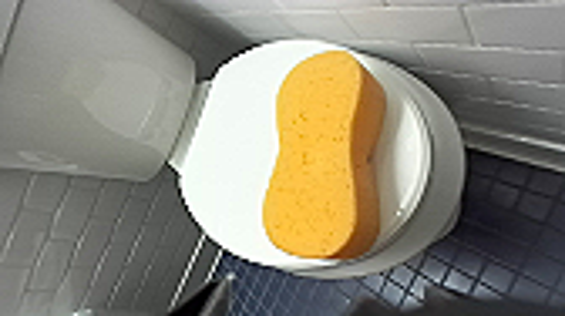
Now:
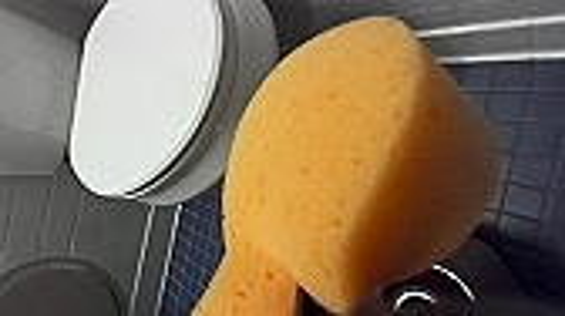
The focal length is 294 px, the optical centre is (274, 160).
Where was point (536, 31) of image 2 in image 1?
out of view
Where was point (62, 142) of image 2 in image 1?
[162, 155]
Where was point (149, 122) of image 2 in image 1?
hidden
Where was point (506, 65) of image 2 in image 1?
out of view
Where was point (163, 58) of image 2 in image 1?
hidden
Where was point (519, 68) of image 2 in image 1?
out of view
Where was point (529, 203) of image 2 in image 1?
out of view
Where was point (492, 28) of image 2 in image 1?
out of view
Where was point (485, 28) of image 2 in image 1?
out of view
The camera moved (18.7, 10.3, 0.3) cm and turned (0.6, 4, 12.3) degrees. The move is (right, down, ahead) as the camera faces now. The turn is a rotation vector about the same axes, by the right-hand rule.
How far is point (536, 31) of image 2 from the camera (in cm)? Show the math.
In image 1: out of view, so can't triangulate
Depth by eye ≈ 45.2 cm
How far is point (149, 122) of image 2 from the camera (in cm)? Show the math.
In image 1: hidden, so can't triangulate
Depth by eye ≈ 39.1 cm
